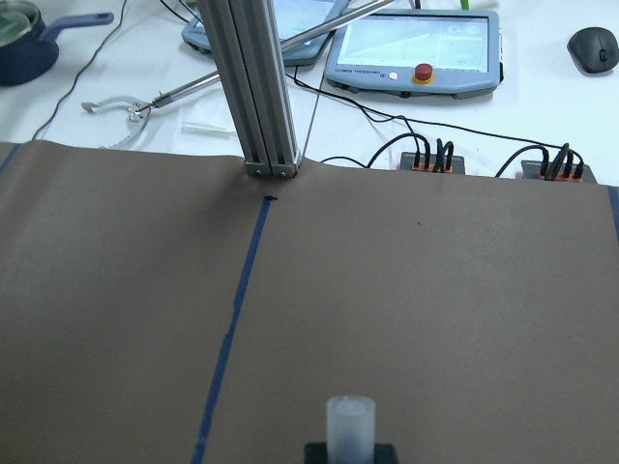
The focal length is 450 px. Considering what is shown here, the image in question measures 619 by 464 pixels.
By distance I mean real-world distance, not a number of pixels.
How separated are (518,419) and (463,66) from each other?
589mm

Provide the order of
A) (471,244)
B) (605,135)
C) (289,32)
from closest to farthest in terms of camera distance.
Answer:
(471,244) < (605,135) < (289,32)

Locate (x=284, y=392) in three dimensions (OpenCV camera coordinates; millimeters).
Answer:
(-25, 154, 425)

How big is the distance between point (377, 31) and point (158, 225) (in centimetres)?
57.0

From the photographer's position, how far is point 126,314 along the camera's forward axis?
1.598ft

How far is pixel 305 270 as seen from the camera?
49.6 cm

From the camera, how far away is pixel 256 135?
1.687 ft

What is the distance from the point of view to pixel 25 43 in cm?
86.5

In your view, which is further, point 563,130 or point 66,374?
point 563,130

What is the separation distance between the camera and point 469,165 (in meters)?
0.684

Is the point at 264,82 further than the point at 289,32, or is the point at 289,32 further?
the point at 289,32

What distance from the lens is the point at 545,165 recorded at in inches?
24.01

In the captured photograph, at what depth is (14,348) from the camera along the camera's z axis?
47.7 cm

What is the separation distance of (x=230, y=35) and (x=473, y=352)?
1.237ft

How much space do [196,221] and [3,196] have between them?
283 millimetres

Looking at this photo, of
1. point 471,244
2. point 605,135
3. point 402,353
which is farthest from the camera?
point 605,135

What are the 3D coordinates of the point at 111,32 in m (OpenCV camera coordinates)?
(-0.438, -0.437, 0.982)

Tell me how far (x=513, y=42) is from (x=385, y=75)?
0.273m

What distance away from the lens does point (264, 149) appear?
1.743ft

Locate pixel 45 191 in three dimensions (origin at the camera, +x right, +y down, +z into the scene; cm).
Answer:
(-35.5, -5.2, 59.9)

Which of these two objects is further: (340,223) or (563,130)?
(563,130)

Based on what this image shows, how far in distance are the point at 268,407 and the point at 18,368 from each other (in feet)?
0.882

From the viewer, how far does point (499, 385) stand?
41.0 cm
